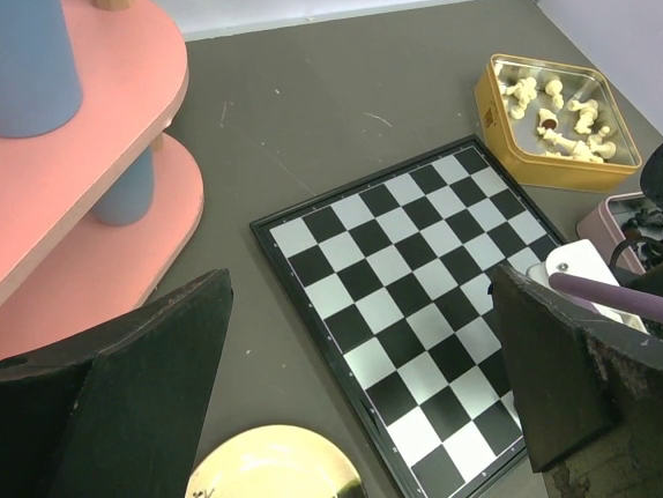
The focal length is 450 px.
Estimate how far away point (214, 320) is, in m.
0.133
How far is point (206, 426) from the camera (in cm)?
36.9
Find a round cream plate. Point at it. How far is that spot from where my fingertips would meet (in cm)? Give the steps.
Where the fingertips would meet: at (360, 279), depth ~ 14.9 cm
Round cream plate: at (275, 460), depth ~ 36.1 cm
Forward = object depth - fingertip depth = 36.1 - 14.9 = 21.2 cm
Right of the fingertips ~ -6.7 cm
Down from the fingertips ~ 17.3 cm
Distance = sqrt(forward**2 + right**2 + down**2) = sqrt(21.2**2 + (-6.7)**2 + 17.3**2) = 28.2 cm
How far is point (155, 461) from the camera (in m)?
0.096
